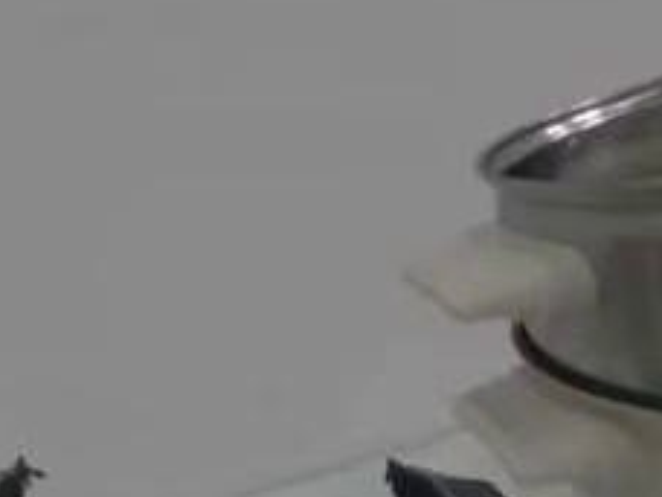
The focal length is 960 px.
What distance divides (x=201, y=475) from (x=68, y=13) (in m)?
0.327

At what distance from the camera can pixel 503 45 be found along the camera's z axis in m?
0.654

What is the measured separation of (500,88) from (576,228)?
0.349 m

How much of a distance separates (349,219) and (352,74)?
0.096 metres

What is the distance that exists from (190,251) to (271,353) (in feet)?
0.299

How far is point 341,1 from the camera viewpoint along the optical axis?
626 mm

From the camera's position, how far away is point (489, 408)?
38.5 cm

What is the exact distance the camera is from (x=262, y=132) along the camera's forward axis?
632mm

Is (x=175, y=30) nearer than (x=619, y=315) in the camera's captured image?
No

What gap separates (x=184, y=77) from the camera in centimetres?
61.5

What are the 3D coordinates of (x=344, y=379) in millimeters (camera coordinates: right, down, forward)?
(6, 91, 676)

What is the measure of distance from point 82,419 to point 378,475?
20.5cm

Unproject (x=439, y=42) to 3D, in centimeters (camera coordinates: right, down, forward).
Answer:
(6.7, -13.3, 64.5)

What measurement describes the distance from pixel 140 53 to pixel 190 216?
11.1 cm

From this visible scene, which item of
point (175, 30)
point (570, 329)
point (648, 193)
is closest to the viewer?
point (648, 193)

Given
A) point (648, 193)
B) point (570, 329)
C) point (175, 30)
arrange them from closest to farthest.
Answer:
point (648, 193) → point (570, 329) → point (175, 30)

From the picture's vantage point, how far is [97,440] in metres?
0.648

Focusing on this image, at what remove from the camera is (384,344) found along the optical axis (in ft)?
2.221

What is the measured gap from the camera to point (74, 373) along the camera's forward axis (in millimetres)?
635

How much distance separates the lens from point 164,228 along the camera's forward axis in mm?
630

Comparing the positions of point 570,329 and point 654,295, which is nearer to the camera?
point 654,295

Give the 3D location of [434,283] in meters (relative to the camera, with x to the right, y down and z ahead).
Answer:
(0.035, 0.013, 0.358)
